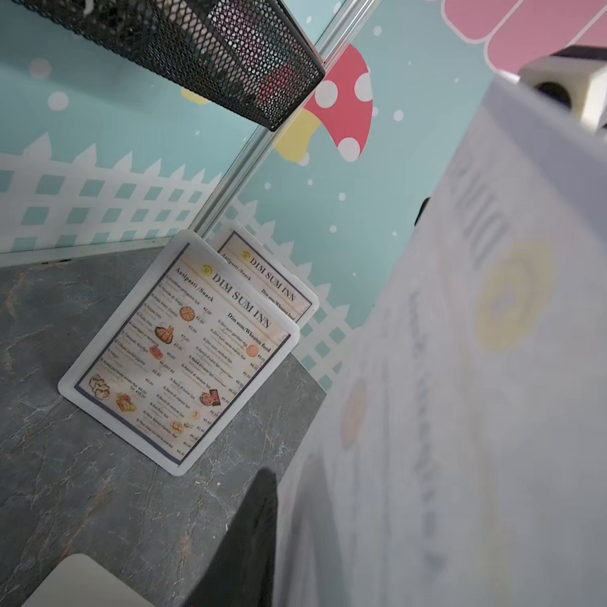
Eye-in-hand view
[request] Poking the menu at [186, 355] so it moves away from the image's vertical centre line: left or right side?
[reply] right
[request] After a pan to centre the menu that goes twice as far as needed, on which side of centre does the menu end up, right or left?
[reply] right
